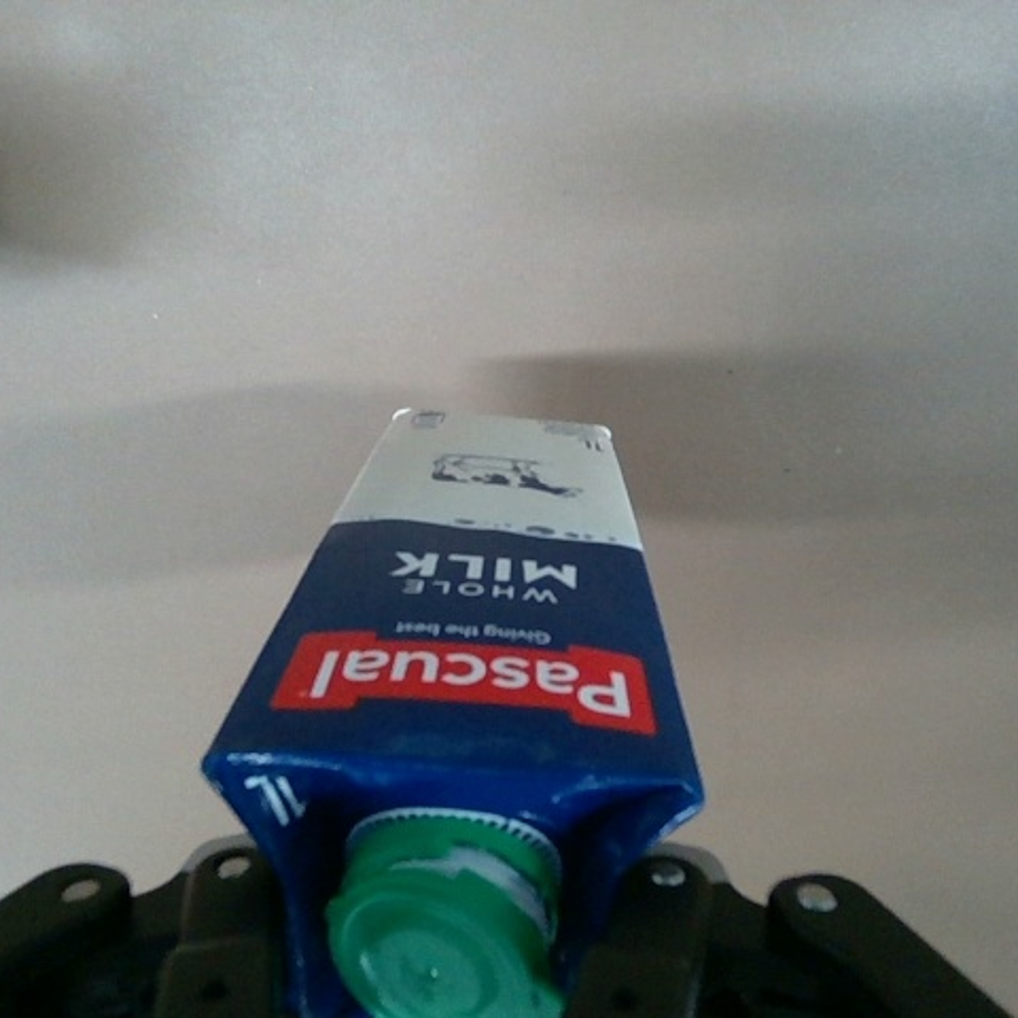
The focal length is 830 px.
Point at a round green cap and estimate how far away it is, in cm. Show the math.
Pixel: (442, 910)
Endpoints: (327, 914), (554, 914)
Size in the image = 554 − 327 = 227 px
Actual size ≈ 3.1 cm
Depth = focal length × actual size ÷ size in the image = 830 × 3.1 ÷ 227 = 11.3 cm
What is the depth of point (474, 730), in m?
0.11
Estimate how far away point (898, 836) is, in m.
0.50
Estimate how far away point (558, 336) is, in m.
0.38
